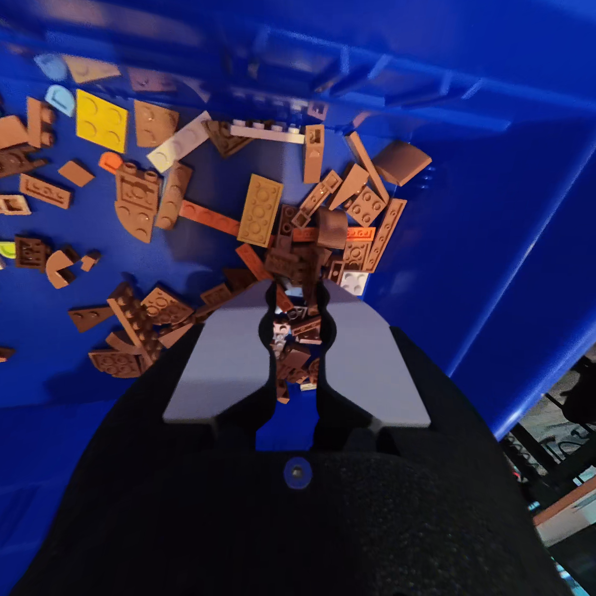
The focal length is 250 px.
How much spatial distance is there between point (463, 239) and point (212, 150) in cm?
11.5

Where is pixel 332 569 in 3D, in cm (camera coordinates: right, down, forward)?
(0.5, 4.2, 3.9)

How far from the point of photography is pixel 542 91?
0.06 m

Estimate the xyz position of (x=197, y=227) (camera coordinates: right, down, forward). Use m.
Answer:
(-0.052, -0.037, 0.129)

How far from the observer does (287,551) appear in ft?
0.13

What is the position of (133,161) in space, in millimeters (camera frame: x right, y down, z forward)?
(-73, -60, 110)

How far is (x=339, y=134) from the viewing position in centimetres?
11.9

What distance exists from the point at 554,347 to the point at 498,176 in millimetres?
60

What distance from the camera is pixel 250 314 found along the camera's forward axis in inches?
3.92

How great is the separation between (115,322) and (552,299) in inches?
7.87

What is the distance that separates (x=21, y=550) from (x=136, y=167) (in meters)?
0.19

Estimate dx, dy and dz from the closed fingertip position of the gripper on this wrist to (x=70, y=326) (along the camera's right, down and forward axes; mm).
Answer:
(-131, 25, 0)

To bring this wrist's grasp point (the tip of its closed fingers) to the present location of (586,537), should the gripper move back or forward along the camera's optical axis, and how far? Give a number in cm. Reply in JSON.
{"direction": "forward", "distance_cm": 162.5}

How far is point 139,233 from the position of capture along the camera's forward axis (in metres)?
0.12

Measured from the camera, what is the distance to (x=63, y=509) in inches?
1.87

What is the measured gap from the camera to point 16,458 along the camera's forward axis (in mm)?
148

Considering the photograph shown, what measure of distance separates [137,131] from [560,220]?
0.501ft

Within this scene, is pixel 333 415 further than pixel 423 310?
No

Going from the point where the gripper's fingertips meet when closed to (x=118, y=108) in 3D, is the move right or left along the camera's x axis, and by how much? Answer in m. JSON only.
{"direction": "left", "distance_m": 0.070}

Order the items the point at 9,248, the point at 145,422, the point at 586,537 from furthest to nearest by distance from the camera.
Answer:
1. the point at 586,537
2. the point at 9,248
3. the point at 145,422

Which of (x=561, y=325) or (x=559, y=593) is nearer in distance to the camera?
(x=559, y=593)

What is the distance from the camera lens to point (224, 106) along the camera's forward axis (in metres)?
0.10

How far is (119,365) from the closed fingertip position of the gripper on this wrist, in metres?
0.13

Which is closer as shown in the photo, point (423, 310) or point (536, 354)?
point (536, 354)

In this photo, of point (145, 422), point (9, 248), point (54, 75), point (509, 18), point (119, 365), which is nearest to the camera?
point (509, 18)

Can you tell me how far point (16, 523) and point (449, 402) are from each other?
8.37 inches

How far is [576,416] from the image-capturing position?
138.7 cm
